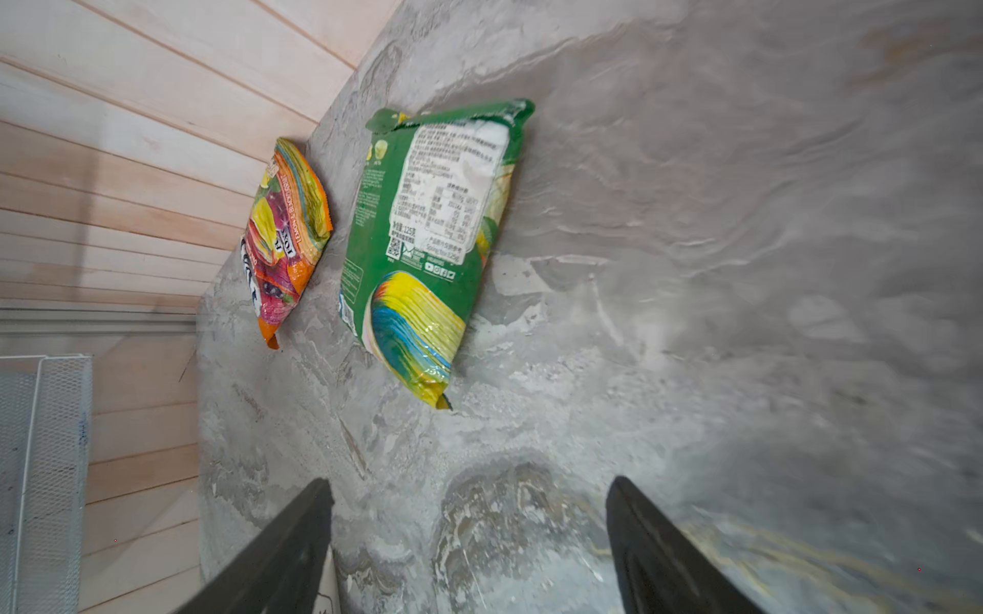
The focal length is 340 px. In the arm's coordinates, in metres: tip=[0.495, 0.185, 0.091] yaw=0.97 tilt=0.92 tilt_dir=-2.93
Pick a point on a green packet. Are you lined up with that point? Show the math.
Green packet: pixel (431, 199)
Going straight down, the gripper lands at: (463, 496)
Error right in the image ≈ -0.057 m
Error up in the image ≈ 0.106 m
Image right, in the arm's axes = (cos(yaw), sin(yaw)) = (cos(0.97), sin(0.97)) = (0.565, 0.825)
Image up, in the arm's axes = (-sin(yaw), cos(yaw)) = (-0.825, 0.565)
Move = error right × image right + error up × image up = -0.057 × (0.565, 0.825) + 0.106 × (-0.825, 0.565) = (-0.120, 0.013) m
Target = tip + move = (0.495, 0.185) + (-0.120, 0.013) = (0.375, 0.198) m
Distance to move = √((-0.120)² + 0.013²) = 0.121 m
Lined up (within 0.02 m)? 0.121 ≥ 0.02, so no
